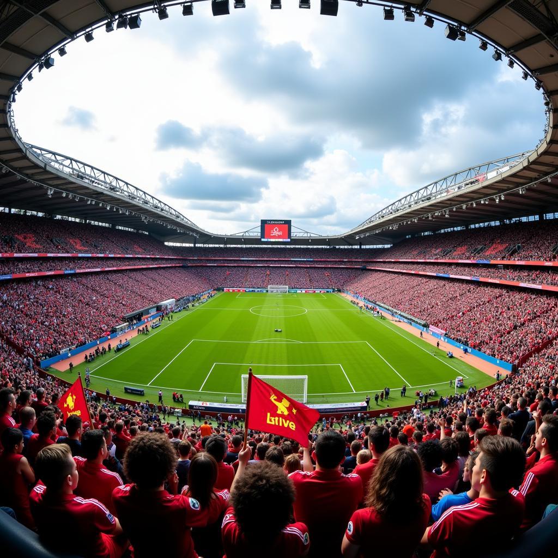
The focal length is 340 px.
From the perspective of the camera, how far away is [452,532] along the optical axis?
101 inches

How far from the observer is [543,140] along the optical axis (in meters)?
20.7

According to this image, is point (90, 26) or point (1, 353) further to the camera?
point (1, 353)

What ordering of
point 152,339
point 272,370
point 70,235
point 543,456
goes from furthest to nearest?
1. point 70,235
2. point 152,339
3. point 272,370
4. point 543,456

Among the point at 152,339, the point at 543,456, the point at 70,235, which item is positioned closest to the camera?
the point at 543,456

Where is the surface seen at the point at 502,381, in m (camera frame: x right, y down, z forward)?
(15.02, 6.88, 22.69)

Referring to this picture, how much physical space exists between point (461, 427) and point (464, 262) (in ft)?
137

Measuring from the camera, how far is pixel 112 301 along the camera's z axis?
42562 mm

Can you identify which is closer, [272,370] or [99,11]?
[99,11]

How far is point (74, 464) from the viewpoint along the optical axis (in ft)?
9.41

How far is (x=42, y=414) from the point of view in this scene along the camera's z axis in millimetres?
5480

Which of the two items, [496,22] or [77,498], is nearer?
[77,498]

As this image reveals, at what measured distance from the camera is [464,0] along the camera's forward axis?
428 inches

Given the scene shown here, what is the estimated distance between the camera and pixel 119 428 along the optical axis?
7895 mm

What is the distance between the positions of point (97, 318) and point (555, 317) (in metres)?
43.0

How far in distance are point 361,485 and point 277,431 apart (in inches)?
144

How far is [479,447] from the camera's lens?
9.87 feet

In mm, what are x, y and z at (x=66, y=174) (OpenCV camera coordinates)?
(-19480, -9603, 30859)

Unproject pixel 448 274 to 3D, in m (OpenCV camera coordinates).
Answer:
(23.93, -0.58, 47.53)

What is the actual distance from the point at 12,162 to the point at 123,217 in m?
33.0

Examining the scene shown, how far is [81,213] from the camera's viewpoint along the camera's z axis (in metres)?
50.5

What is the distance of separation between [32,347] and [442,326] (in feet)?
129

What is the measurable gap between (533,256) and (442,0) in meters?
32.1
